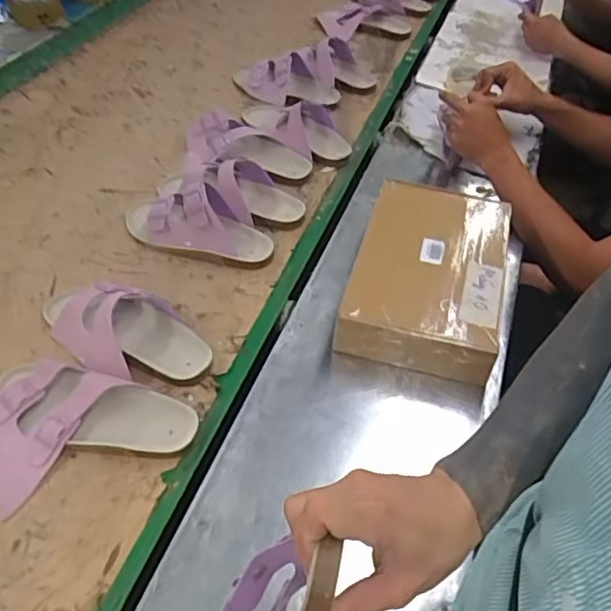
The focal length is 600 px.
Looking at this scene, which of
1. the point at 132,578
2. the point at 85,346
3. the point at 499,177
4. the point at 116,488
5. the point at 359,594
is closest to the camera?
the point at 359,594

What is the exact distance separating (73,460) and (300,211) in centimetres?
50.4

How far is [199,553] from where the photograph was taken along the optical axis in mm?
613

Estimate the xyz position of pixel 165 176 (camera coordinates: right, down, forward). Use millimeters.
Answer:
(-244, -227, 1066)

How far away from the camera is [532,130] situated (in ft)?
3.878

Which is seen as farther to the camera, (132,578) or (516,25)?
(516,25)

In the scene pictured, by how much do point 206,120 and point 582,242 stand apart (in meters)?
0.689

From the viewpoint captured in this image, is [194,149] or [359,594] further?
[194,149]

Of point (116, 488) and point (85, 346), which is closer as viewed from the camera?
point (116, 488)

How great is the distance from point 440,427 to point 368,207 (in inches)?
16.51

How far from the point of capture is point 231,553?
0.616m

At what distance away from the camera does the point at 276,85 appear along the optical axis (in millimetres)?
1208

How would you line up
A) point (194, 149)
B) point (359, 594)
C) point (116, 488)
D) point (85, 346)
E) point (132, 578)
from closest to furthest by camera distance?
point (359, 594) < point (132, 578) < point (116, 488) < point (85, 346) < point (194, 149)

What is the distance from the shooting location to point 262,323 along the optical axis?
830 mm

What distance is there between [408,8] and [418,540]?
1496 mm

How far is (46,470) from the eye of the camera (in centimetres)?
67.7

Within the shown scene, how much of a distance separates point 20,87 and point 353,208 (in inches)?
31.08

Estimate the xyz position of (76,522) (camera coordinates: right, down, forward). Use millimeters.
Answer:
(-234, 223, 641)

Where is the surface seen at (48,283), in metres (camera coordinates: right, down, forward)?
(-0.359, -0.031, 0.869)

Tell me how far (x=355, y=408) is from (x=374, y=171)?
0.502 m

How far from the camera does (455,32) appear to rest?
4.948ft

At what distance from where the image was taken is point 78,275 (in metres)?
0.884

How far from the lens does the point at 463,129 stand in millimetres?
965
